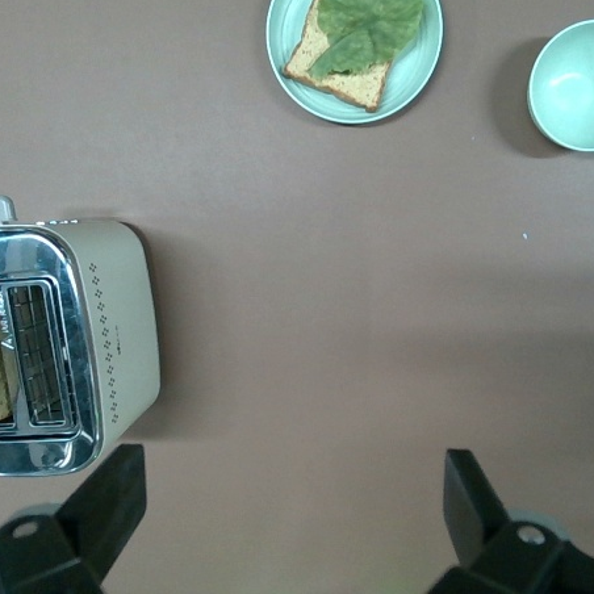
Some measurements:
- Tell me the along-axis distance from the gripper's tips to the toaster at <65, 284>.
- That'd be 12.4 inches.
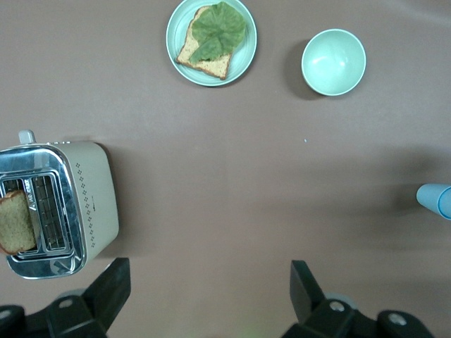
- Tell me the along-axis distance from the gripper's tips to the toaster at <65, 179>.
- That'd be 12.7 inches.
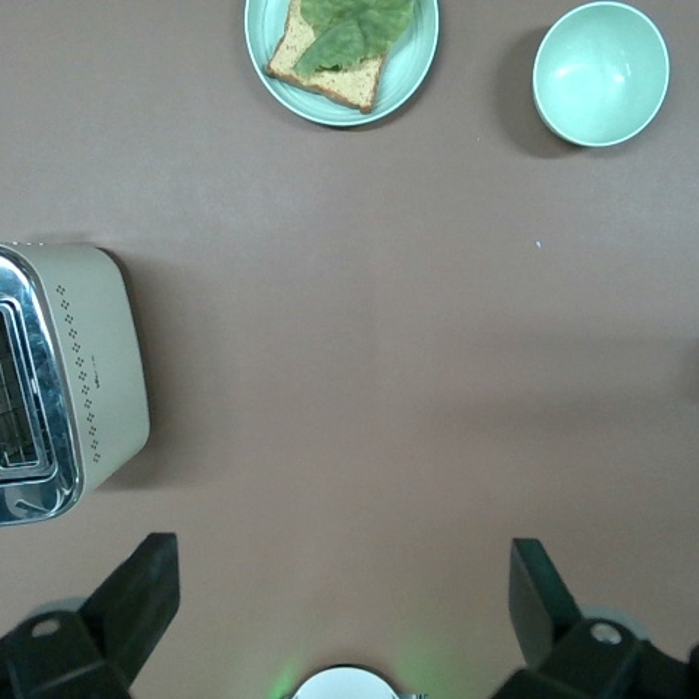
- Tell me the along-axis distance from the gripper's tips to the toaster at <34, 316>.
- That'd be 12.4 inches.
